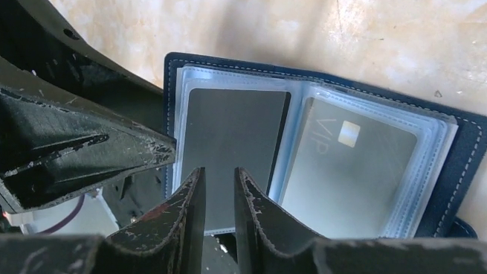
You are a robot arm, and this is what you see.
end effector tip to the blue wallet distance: 9 centimetres.
